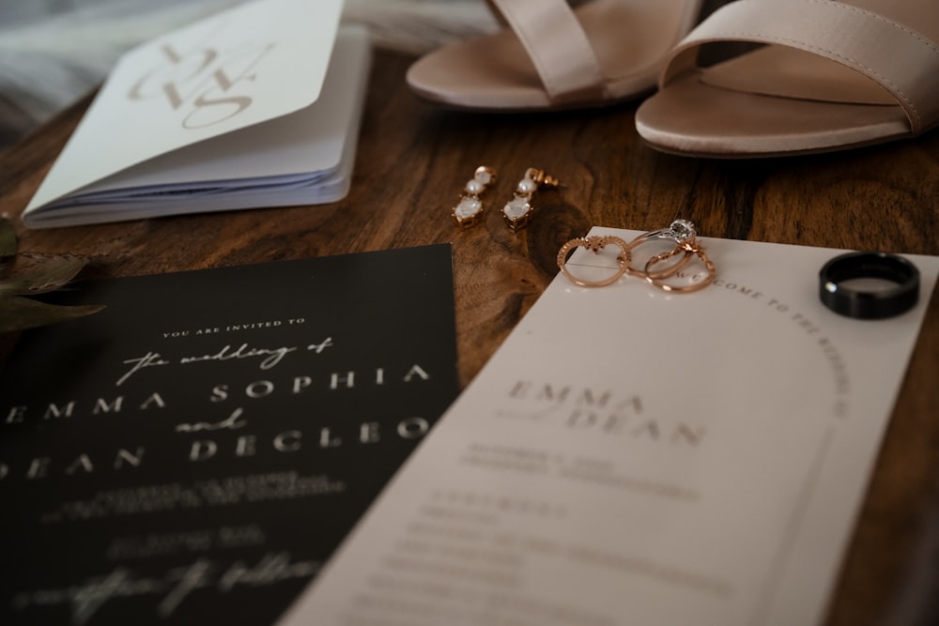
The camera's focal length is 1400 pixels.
Taking its longest dimension, the rose gold ring at (594,249) measures about 2 centimeters.
The scene depth at the rose gold ring at (594,249) is 37 centimeters.
